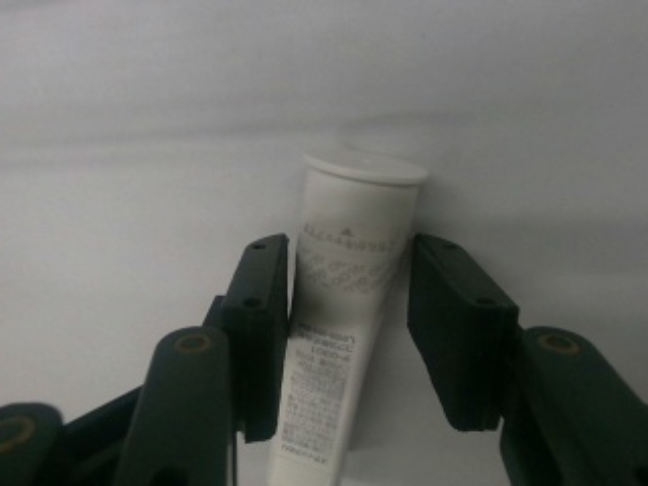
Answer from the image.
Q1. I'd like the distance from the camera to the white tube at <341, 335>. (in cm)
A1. 8.4 cm

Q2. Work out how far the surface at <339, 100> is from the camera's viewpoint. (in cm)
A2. 10.4 cm

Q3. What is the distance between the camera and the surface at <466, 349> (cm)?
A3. 6.9 cm

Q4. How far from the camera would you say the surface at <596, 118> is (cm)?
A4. 9.3 cm

